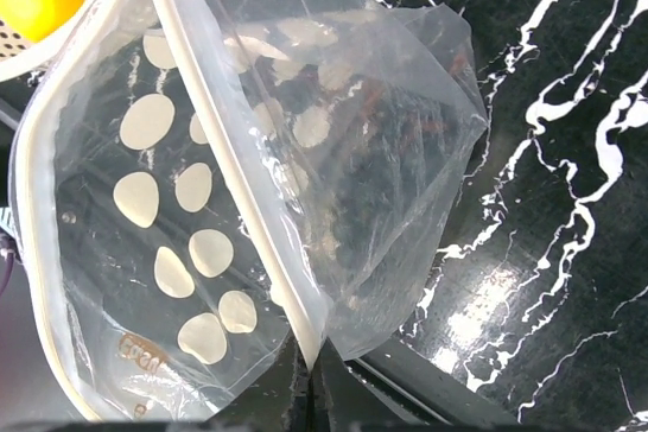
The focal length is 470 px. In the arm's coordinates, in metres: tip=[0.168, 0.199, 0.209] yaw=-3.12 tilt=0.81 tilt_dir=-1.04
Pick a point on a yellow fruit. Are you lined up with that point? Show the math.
Yellow fruit: at (35, 12)
Going straight down, the gripper lands at: (443, 259)
Error right in the image ≈ -0.303 m
Error up in the image ≈ 0.186 m
Image right, in the arm's axes = (cos(yaw), sin(yaw)) = (cos(-3.12), sin(-3.12)) = (-1.000, -0.022)
Image up, in the arm's axes = (-sin(yaw), cos(yaw)) = (0.022, -1.000)
Move = error right · image right + error up · image up = -0.303 · (-1.000, -0.022) + 0.186 · (0.022, -1.000) = (0.307, -0.179) m
New position = tip + move = (0.168, 0.199) + (0.307, -0.179) = (0.475, 0.020) m
Distance to move = √(0.307² + (-0.179)²) = 0.355 m
Lined up (within 0.02 m)? 0.355 ≥ 0.02, so no
